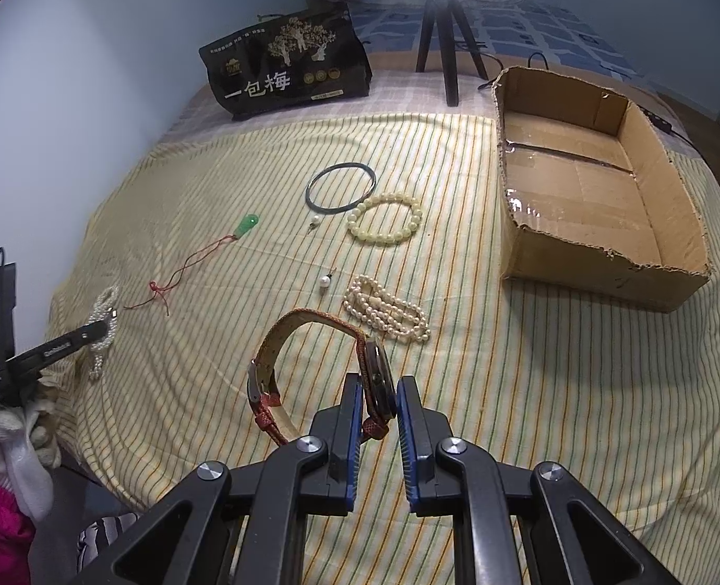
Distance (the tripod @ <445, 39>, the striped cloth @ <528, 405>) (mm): 417
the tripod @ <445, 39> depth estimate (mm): 305
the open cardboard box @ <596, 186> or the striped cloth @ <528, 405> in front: striped cloth
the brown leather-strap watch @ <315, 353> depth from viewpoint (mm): 226
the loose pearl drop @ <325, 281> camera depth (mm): 248
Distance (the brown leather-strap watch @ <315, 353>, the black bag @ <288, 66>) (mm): 400
